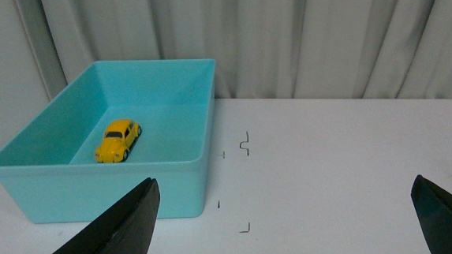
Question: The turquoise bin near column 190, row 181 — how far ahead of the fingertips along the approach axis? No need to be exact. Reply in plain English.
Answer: About 0.20 meters along the axis.

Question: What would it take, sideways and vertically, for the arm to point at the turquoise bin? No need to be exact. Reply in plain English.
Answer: The offset is 0.08 meters to the left and 0.18 meters down.

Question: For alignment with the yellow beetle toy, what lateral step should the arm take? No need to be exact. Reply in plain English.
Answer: 0.22 meters to the left.

